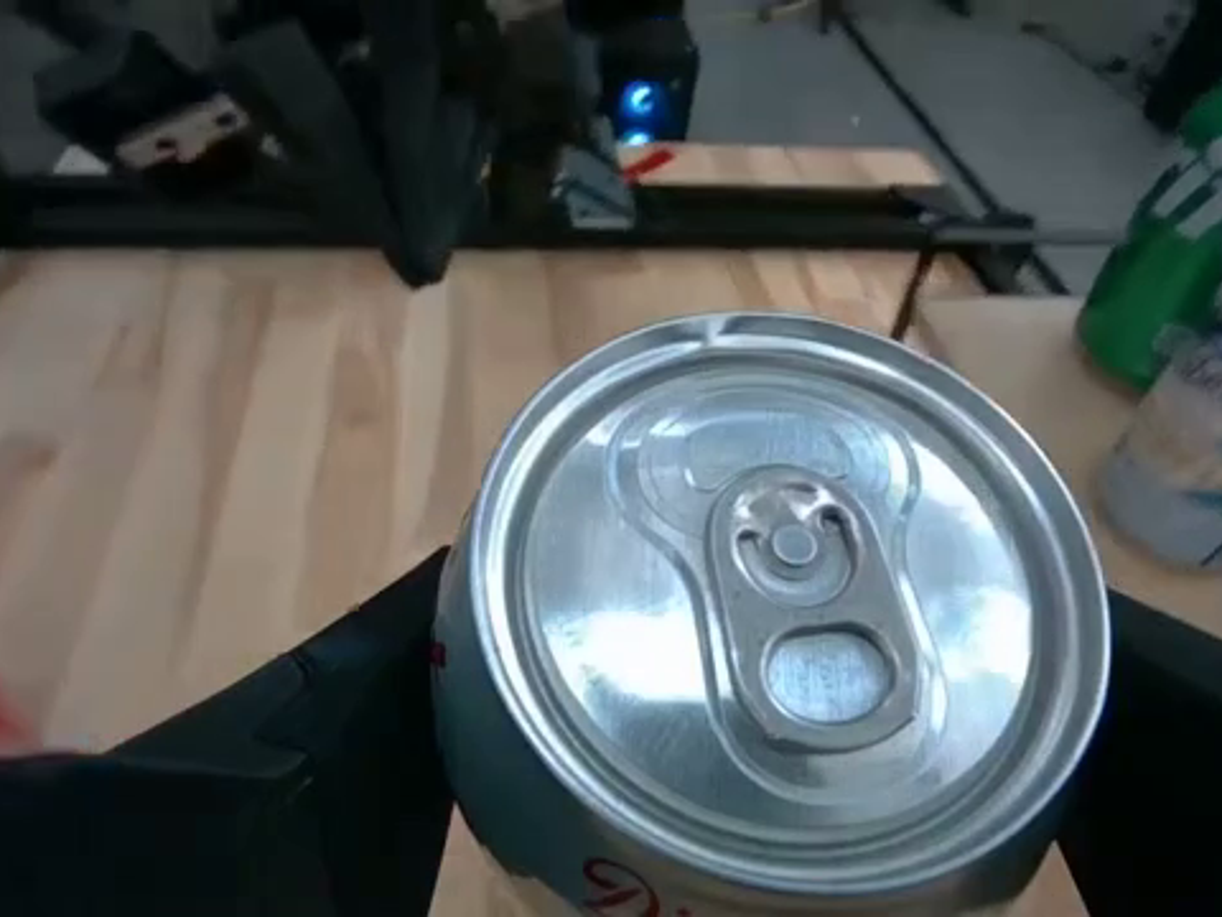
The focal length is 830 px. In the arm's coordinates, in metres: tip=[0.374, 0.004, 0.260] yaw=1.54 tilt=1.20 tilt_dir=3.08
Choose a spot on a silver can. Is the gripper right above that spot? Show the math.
Silver can: at (772, 622)
Spot straight below the gripper: (759, 591)
Offset right in the image ≈ -0.004 m
Offset up in the image ≈ -0.025 m
Image right, in the arm's axes = (cos(yaw), sin(yaw)) = (cos(1.54), sin(1.54)) = (0.031, 1.000)
Image up, in the arm's axes = (-sin(yaw), cos(yaw)) = (-1.000, 0.031)
Move = offset right × image right + offset up × image up = -0.004 × (0.031, 1.000) + (-0.025) × (-1.000, 0.031) = (0.025, -0.005) m
Goal = tip + move = (0.374, 0.004) + (0.025, -0.005) = (0.399, -0.001) m
Distance to move = √(0.025² + (-0.005)²) = 0.025 m
Lined up (within 0.02 m)? 0.025 ≥ 0.02, so no
